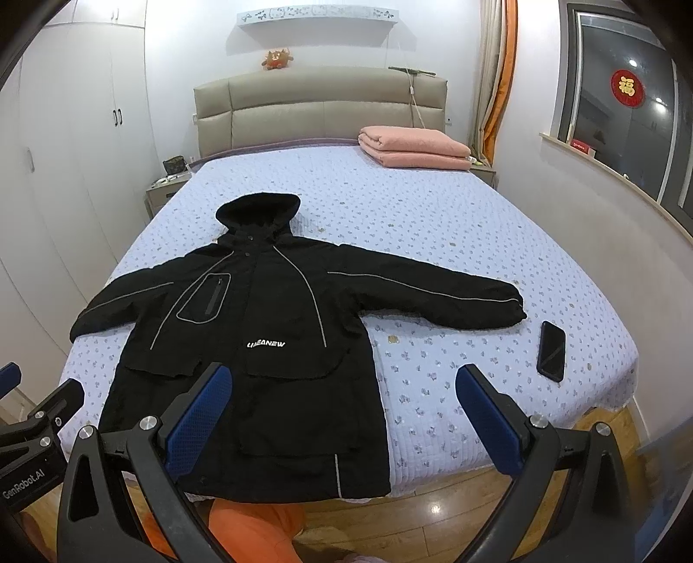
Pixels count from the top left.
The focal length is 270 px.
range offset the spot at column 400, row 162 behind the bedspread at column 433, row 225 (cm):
45.7
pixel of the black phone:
column 551, row 351
